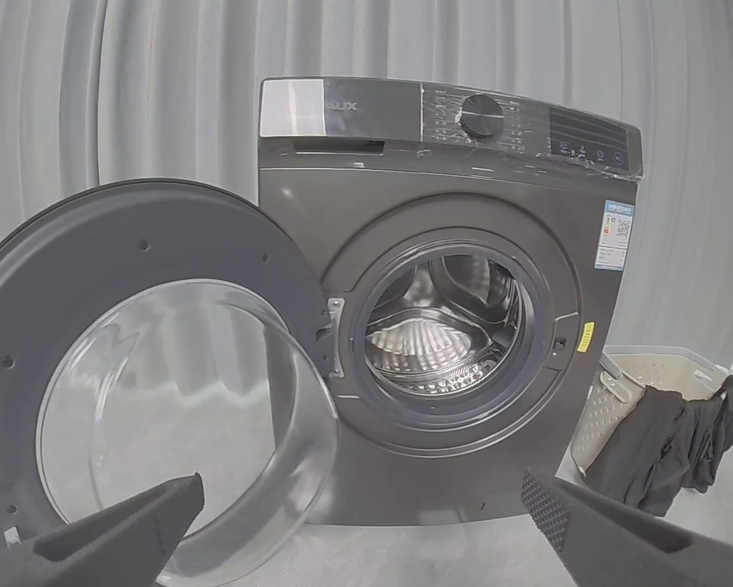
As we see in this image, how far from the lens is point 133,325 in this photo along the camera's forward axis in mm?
225

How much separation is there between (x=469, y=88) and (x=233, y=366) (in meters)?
1.04

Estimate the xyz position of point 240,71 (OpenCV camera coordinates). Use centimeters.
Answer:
(-35.8, -64.6, 84.1)

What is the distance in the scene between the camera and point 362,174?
1.451ft

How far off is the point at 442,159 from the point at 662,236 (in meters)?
1.23

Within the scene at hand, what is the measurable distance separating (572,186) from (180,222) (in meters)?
0.51

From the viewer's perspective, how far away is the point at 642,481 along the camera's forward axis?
0.58m

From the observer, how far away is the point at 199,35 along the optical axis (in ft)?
2.59

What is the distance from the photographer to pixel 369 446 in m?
0.57

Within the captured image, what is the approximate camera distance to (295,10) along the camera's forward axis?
77.1 cm

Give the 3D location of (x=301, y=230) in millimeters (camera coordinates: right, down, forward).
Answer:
(-90, -88, 463)

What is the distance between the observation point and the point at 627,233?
0.48 metres

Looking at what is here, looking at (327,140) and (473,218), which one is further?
(473,218)

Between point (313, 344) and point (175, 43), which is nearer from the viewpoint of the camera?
point (313, 344)

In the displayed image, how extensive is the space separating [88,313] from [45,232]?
0.07m

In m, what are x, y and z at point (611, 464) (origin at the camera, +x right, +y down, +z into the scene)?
(0.581, 0.394, 0.635)

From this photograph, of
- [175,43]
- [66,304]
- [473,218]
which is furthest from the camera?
[175,43]

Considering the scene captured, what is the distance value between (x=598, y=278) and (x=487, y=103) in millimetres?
331

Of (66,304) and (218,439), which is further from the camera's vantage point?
(218,439)

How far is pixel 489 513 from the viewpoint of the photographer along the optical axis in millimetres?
655

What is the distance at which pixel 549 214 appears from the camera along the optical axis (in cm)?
46.4

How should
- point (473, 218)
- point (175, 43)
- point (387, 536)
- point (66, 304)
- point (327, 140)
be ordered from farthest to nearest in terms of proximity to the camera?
point (175, 43), point (387, 536), point (473, 218), point (327, 140), point (66, 304)

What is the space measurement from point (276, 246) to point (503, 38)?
0.97m
